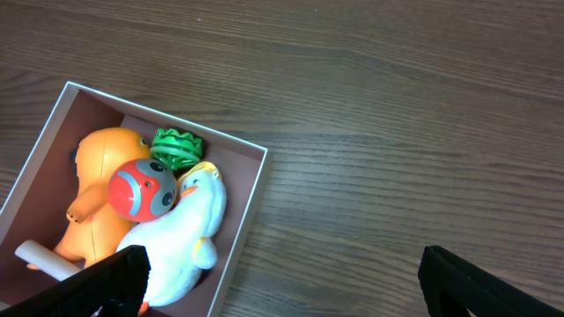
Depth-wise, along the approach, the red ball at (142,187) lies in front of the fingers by 13.3cm.
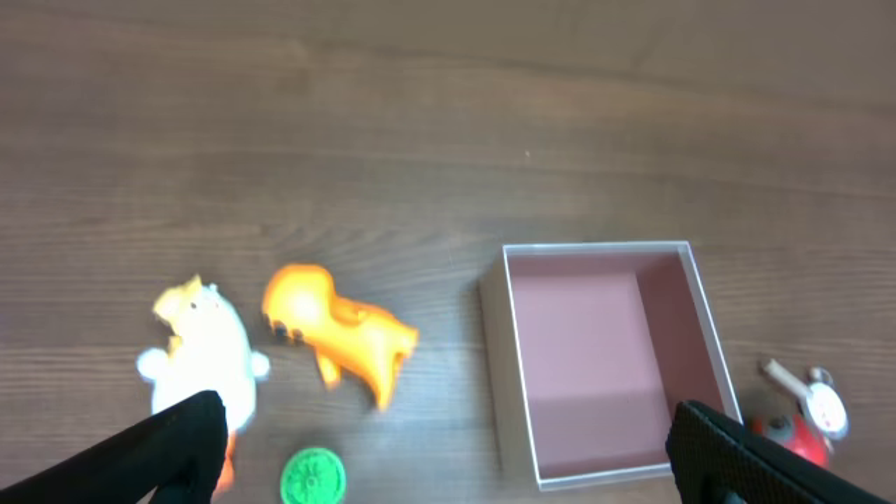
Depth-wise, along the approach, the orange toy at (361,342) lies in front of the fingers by 23.7cm.
